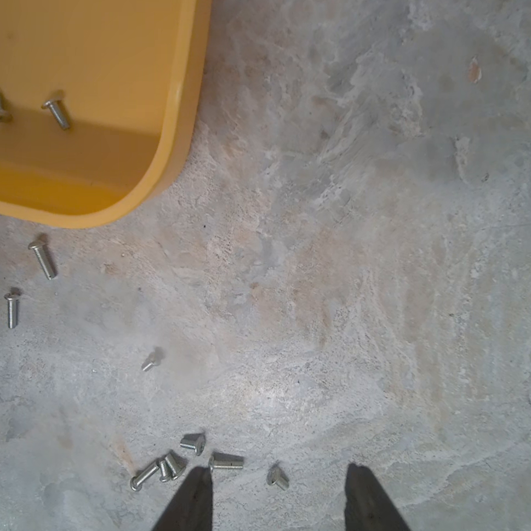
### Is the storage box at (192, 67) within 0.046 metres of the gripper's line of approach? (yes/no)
no

